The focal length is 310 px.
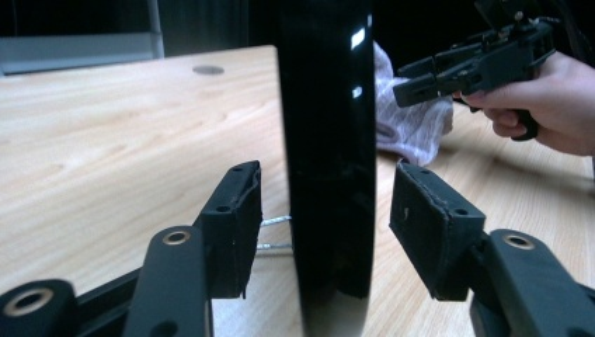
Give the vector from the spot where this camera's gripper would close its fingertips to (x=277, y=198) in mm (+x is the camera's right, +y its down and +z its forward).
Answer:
(-26, 16, 130)

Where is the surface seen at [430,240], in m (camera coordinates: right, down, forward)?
(0.033, 0.018, 0.077)

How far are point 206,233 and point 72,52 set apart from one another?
1.865 m

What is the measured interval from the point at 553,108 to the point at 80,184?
1.287ft

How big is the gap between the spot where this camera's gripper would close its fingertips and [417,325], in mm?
112

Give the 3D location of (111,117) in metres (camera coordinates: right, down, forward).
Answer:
(-0.197, -0.055, 0.320)

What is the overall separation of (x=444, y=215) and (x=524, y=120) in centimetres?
29.5

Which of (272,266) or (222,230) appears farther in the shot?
(272,266)

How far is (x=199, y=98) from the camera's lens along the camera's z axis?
0.389 metres

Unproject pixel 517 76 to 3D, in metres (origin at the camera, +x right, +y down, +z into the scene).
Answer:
(0.191, -0.081, 0.263)

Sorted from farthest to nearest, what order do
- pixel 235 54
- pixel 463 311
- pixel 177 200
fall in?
pixel 235 54
pixel 177 200
pixel 463 311

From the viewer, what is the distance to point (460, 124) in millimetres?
433

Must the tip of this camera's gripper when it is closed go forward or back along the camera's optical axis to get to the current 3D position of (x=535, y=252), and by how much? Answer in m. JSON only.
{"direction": "back", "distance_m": 0.053}

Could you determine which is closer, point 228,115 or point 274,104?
point 228,115

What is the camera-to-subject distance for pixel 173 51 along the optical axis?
6.720 ft

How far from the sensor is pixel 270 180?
0.262 metres

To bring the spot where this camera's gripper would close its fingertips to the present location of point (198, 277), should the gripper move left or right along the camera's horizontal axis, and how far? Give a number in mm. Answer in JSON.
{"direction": "left", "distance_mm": 28}

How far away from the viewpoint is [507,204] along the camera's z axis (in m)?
0.277

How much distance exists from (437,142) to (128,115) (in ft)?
1.078

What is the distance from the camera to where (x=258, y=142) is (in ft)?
1.030

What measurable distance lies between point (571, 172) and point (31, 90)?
2.075 ft

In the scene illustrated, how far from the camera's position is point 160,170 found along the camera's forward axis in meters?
0.254

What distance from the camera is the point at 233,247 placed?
0.074m

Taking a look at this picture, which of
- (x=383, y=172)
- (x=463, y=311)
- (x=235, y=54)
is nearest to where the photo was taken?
(x=463, y=311)

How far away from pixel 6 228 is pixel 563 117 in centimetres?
42.6

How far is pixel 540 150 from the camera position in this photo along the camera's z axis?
391 millimetres

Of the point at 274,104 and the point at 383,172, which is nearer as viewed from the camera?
the point at 383,172
